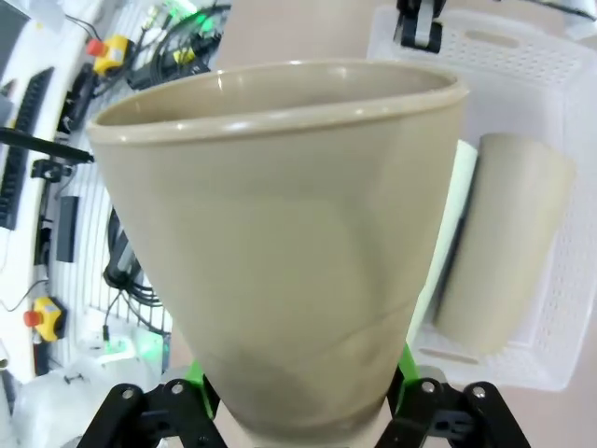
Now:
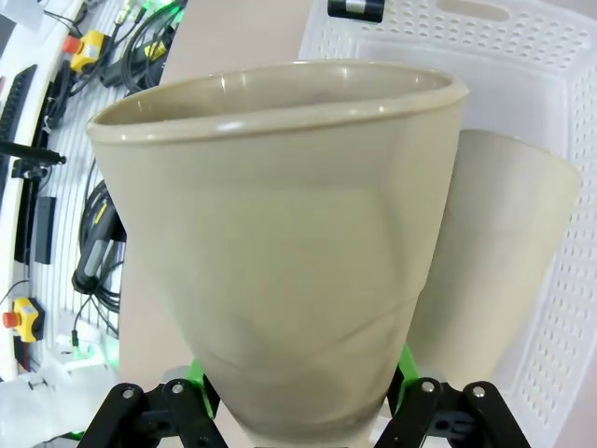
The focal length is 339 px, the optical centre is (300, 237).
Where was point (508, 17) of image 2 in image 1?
[518, 45]
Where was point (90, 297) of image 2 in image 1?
[121, 292]
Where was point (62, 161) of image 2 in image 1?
[92, 159]
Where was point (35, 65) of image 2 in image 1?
[53, 68]
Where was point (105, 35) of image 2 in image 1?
[128, 39]
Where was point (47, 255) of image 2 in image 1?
[69, 253]
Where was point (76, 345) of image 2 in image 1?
[106, 340]
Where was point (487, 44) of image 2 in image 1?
[500, 65]
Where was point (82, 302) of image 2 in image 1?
[111, 298]
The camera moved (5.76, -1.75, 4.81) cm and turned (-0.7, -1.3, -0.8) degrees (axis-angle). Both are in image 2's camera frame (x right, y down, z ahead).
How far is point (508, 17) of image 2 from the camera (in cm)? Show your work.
In image 1: (518, 45)
Lens distortion: too large to triangulate
Depth ≈ 16.1 cm
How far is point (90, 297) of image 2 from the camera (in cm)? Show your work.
In image 1: (121, 292)
Lens distortion: too large to triangulate
Depth ≈ 53.1 cm
